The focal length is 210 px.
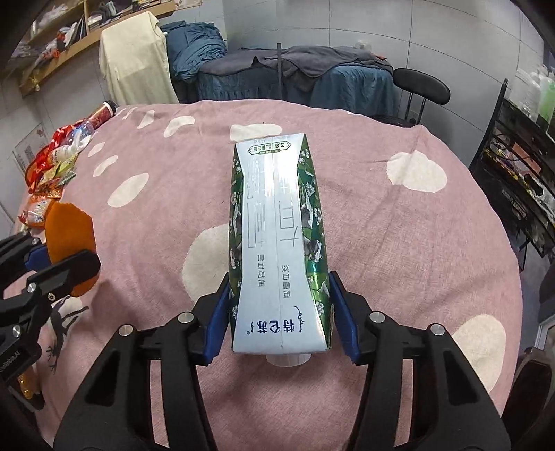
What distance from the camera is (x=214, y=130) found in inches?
10.86

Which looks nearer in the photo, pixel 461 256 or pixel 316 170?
pixel 461 256

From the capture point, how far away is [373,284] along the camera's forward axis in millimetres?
122

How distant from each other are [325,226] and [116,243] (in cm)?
19.6

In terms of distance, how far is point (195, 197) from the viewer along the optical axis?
188 millimetres

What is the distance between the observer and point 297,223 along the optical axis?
9.8cm

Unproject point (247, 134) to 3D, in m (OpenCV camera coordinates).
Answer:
(-0.042, -0.111, 0.246)

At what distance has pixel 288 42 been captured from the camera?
1.299 m

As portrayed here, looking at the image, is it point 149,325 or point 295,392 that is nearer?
point 295,392

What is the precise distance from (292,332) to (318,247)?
0.131 ft

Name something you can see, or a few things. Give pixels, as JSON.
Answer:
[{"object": "bottle", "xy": [101, 115]}]

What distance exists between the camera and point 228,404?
92mm

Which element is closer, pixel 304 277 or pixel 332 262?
pixel 304 277

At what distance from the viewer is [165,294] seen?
0.139 m

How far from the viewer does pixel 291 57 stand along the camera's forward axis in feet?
2.044

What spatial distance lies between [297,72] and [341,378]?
32.32 inches

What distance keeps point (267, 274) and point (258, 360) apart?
0.208 ft

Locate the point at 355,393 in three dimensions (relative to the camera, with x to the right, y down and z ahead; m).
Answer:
(0.042, 0.097, 0.088)
